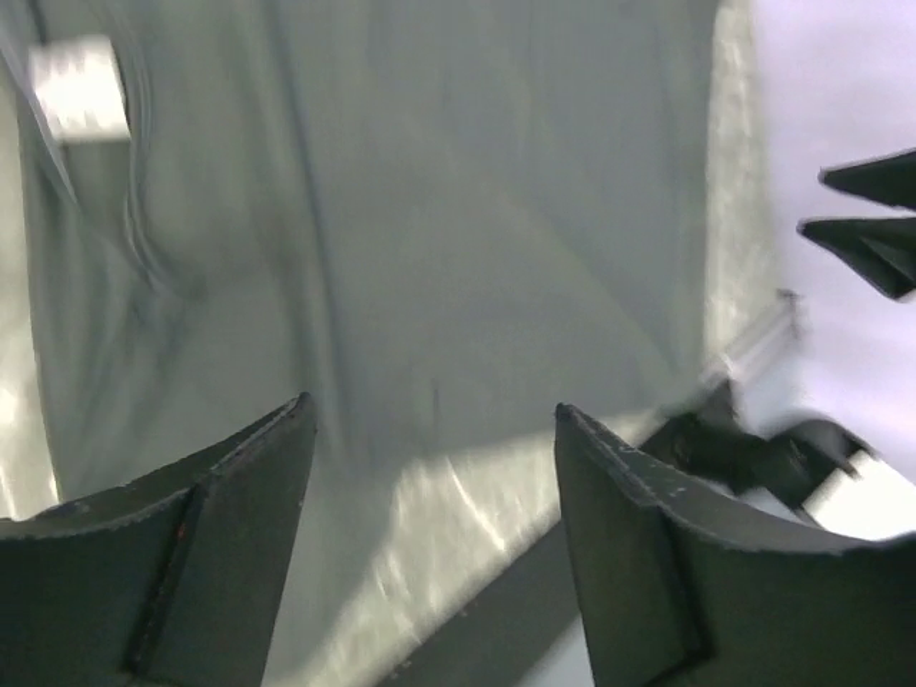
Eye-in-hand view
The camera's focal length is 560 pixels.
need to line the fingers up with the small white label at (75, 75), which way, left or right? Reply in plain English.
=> Horizontally, the small white label at (75, 75) is offset from the gripper to the left.
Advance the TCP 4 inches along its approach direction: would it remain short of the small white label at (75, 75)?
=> Yes
